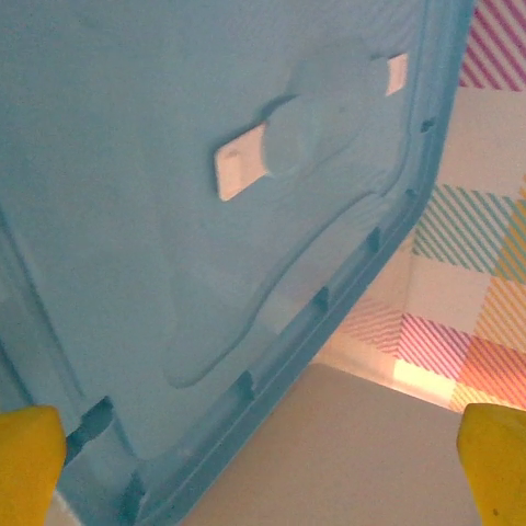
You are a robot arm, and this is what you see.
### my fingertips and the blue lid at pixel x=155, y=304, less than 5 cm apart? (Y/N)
N

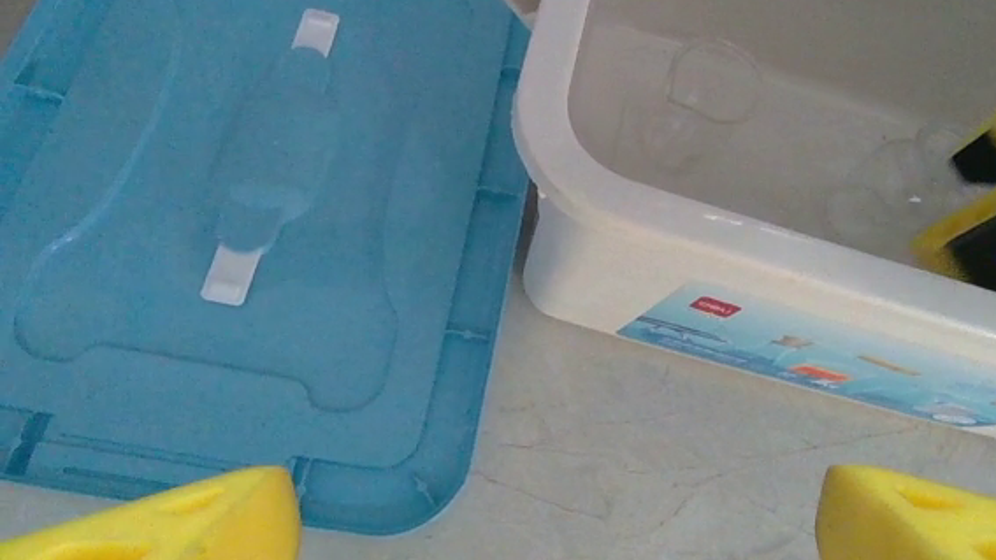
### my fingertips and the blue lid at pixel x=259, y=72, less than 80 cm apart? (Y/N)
Y

